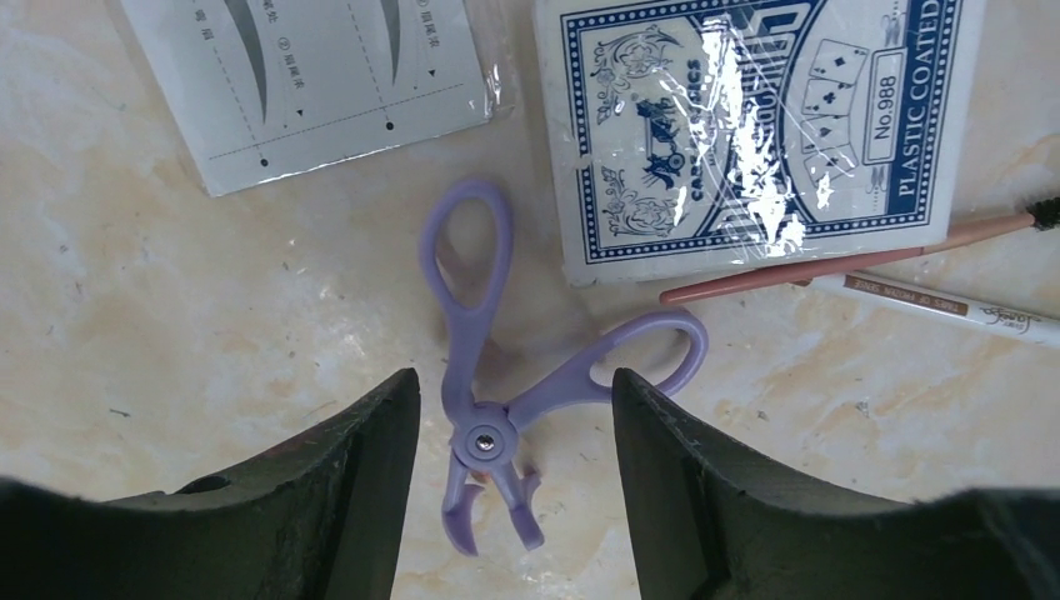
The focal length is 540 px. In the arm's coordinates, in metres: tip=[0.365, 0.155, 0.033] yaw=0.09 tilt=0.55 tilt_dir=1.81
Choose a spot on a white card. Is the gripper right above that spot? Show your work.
White card: at (313, 75)
Where the gripper would land: (521, 356)
Gap right in the image: about -0.052 m
Gap up in the image: about 0.078 m
Image right, in the arm's axes = (cos(yaw), sin(yaw)) = (cos(0.09), sin(0.09)) = (0.996, 0.090)
Image up, in the arm's axes = (-sin(yaw), cos(yaw)) = (-0.090, 0.996)
Move = gap right * image right + gap up * image up = -0.052 * (0.996, 0.090) + 0.078 * (-0.090, 0.996) = (-0.059, 0.073) m
Target = tip + move = (0.365, 0.155) + (-0.059, 0.073) = (0.306, 0.228) m
Length of the move = sqrt((-0.059)^2 + 0.073^2) = 0.094 m
Lined up (within 0.02 m)? 0.094 >= 0.02, so no
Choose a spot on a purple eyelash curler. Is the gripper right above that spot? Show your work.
Purple eyelash curler: at (481, 440)
Where the gripper would land: (521, 356)
Gap right in the image: about -0.010 m
Gap up in the image: about -0.018 m
Image right, in the arm's axes = (cos(yaw), sin(yaw)) = (cos(0.09), sin(0.09)) = (0.996, 0.090)
Image up, in the arm's axes = (-sin(yaw), cos(yaw)) = (-0.090, 0.996)
Move = gap right * image right + gap up * image up = -0.010 * (0.996, 0.090) + (-0.018) * (-0.090, 0.996) = (-0.008, -0.019) m
Target = tip + move = (0.365, 0.155) + (-0.008, -0.019) = (0.357, 0.136) m
Length of the move = sqrt((-0.008)^2 + (-0.019)^2) = 0.021 m
Lined up (within 0.02 m)? 0.021 >= 0.02, so no
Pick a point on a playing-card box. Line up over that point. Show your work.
Playing-card box: at (750, 125)
Where the gripper would land: (521, 356)
Gap right in the image: about 0.052 m
Gap up in the image: about 0.067 m
Image right, in the arm's axes = (cos(yaw), sin(yaw)) = (cos(0.09), sin(0.09)) = (0.996, 0.090)
Image up, in the arm's axes = (-sin(yaw), cos(yaw)) = (-0.090, 0.996)
Move = gap right * image right + gap up * image up = 0.052 * (0.996, 0.090) + 0.067 * (-0.090, 0.996) = (0.046, 0.071) m
Target = tip + move = (0.365, 0.155) + (0.046, 0.071) = (0.411, 0.226) m
Length of the move = sqrt(0.046^2 + 0.071^2) = 0.085 m
Lined up before moving (within 0.02 m)? 0.085 >= 0.02, so no
